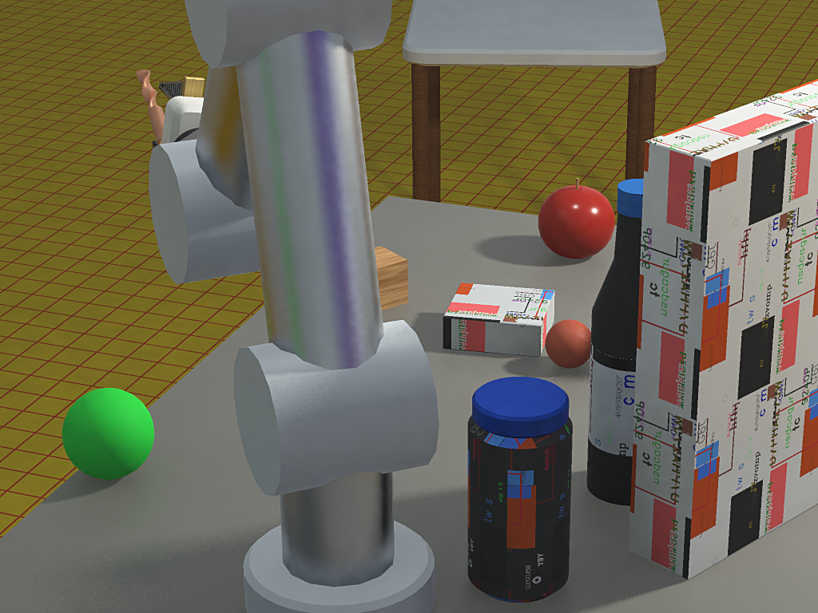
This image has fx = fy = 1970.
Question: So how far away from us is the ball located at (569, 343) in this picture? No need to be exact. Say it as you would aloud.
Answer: one hundred fifty-eight centimetres

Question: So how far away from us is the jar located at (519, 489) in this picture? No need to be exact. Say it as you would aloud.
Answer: one hundred twenty-four centimetres

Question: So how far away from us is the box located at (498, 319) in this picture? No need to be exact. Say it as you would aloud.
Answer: one hundred sixty-two centimetres

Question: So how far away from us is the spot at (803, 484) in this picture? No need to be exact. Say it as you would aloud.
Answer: one hundred thirty-seven centimetres

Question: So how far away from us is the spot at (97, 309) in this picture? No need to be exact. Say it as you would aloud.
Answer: three hundred forty-three centimetres

